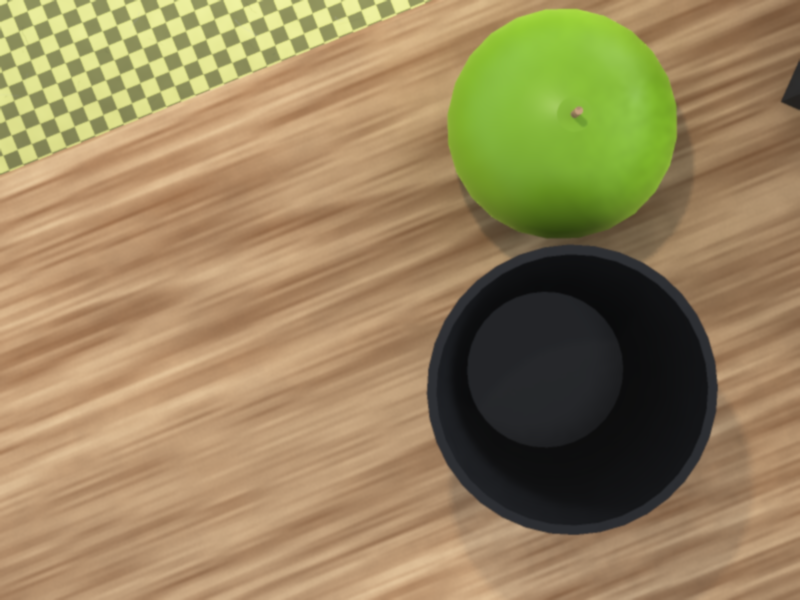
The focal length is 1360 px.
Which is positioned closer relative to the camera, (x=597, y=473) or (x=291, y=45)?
(x=597, y=473)

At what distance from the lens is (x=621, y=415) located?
0.48m

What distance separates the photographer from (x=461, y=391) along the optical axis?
0.47 metres

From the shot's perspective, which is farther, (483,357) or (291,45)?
(291,45)

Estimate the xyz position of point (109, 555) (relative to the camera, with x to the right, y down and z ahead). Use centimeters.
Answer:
(-10.7, 9.4, 50.2)

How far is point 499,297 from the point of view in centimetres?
46.8

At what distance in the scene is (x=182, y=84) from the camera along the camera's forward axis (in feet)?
3.81

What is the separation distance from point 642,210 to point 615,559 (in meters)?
0.13

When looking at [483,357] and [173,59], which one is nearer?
[483,357]

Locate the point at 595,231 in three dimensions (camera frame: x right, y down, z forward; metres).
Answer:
(0.065, -0.023, 0.456)

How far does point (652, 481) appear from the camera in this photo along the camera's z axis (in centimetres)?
42.9

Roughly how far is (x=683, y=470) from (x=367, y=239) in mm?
147

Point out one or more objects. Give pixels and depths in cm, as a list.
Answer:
- cup (572, 389): 49.6 cm

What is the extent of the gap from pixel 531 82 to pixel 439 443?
0.12m

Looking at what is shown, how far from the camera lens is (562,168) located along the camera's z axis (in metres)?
0.43

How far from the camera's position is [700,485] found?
501 millimetres

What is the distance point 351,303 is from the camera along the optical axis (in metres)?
0.50

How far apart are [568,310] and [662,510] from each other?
8.2cm
